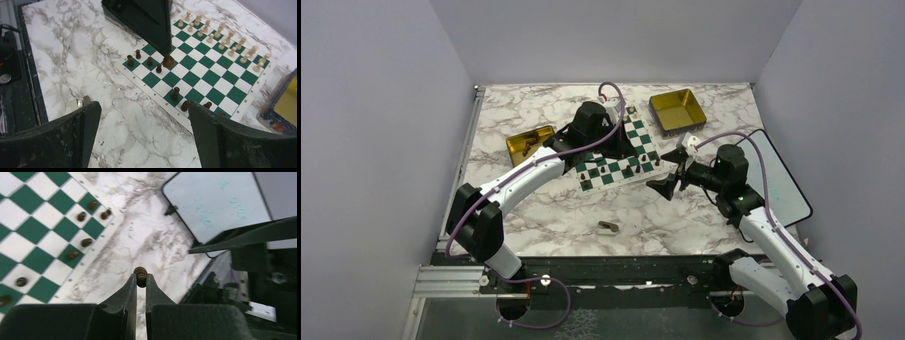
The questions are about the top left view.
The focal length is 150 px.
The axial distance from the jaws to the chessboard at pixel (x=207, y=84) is 6.7 in.
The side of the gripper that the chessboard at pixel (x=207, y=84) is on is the right.
